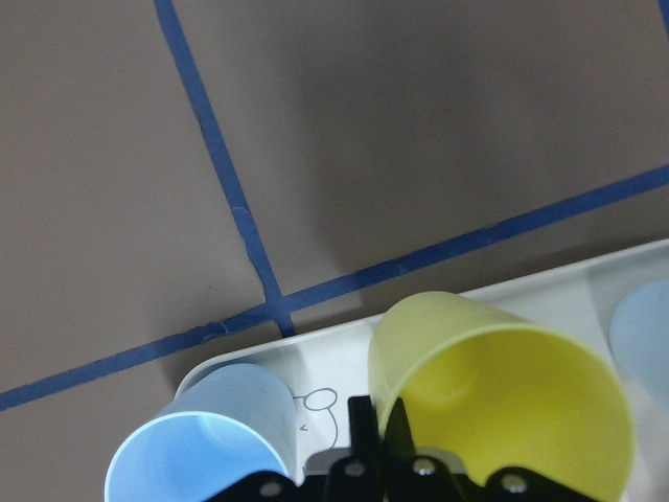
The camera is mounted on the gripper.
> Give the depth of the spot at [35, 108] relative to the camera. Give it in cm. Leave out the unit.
25.2
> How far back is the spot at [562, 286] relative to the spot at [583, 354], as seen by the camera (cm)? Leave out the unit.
9.9
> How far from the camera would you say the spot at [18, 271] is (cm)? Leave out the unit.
26.4
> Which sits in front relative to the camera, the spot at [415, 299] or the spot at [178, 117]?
spot at [415, 299]
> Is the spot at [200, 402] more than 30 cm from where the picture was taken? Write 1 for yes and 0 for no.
0
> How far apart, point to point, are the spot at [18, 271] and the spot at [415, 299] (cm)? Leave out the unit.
21.5
